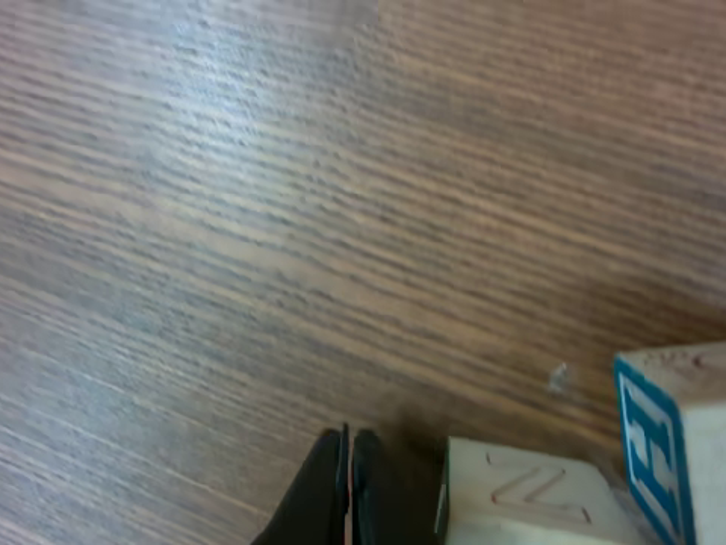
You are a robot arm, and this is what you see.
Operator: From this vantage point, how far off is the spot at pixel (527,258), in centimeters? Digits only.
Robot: 10.3
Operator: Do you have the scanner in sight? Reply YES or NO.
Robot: NO
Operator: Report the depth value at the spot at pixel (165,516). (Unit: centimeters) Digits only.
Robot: 12.3
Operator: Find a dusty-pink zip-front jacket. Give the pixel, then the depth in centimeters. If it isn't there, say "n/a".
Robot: n/a
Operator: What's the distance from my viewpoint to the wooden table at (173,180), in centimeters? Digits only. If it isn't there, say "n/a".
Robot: 11.5
